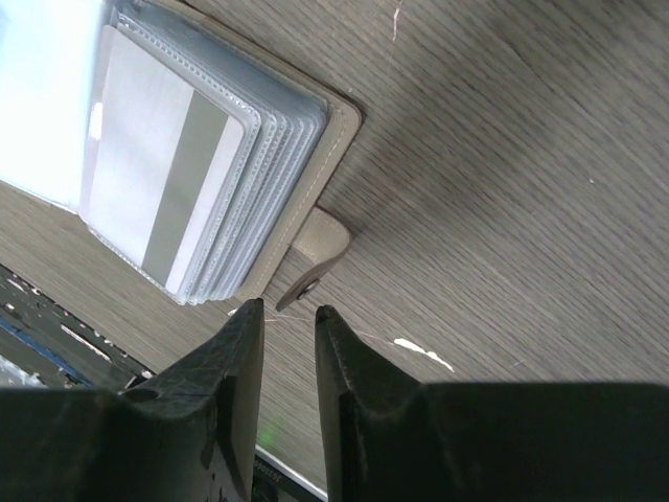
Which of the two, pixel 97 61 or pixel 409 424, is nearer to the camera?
pixel 409 424

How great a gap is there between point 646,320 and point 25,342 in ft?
1.13

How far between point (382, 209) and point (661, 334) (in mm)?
102

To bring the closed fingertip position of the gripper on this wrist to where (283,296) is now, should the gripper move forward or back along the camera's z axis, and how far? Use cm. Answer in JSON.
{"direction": "forward", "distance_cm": 4.7}

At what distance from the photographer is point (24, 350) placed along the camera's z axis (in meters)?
0.30

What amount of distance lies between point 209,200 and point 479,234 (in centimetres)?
9.0

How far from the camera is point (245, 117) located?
0.12m

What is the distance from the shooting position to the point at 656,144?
12.6 cm

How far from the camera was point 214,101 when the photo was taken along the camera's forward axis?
125mm

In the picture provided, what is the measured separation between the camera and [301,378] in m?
0.23

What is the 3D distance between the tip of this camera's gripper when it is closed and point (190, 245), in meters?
0.04

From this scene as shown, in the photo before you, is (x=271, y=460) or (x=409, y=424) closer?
(x=409, y=424)

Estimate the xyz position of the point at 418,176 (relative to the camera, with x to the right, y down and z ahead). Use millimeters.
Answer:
(27, -24, 149)

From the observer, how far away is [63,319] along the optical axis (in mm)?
267

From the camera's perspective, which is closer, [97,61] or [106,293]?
[97,61]

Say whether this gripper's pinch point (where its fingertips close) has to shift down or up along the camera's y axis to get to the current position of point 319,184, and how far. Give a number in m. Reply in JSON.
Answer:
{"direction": "up", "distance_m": 0.043}

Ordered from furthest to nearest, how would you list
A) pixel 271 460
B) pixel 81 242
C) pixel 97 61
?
pixel 271 460 > pixel 81 242 > pixel 97 61

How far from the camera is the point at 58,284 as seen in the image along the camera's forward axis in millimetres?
245

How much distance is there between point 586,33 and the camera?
0.12m

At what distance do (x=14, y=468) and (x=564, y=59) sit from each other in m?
0.14

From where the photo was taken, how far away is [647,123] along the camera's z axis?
0.12 metres

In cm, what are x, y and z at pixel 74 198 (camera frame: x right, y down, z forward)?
(-10.7, -2.2, 17.7)

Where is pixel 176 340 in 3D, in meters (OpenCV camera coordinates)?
(-0.088, 0.050, 0.243)

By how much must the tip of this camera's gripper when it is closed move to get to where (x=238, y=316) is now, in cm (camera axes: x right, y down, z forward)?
(-1.2, -0.1, -2.1)

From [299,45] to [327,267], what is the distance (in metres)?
0.08

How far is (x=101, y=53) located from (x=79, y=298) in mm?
163

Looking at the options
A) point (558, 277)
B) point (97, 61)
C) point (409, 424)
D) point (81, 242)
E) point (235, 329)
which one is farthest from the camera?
point (81, 242)
